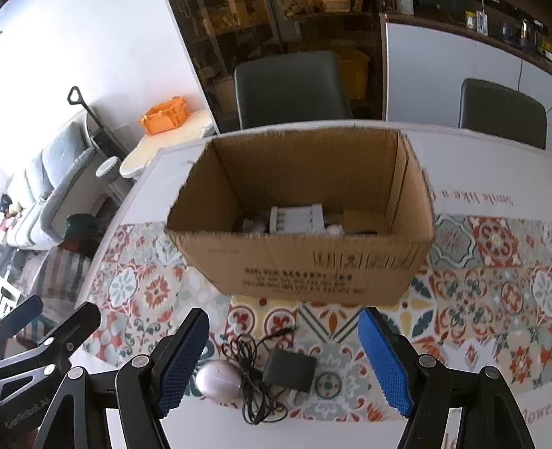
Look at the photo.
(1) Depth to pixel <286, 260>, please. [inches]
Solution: 8.1 inches from the camera.
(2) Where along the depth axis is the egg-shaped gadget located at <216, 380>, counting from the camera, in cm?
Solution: Roughly 22.7 centimeters from the viewpoint.
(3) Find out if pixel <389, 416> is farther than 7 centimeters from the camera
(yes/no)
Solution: Yes
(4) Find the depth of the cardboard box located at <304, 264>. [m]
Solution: 0.206 meters from the camera.
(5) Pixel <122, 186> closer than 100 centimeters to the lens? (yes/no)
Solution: No
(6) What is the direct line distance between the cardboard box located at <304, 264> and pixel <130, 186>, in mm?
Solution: Best guess: 1602 millimeters.
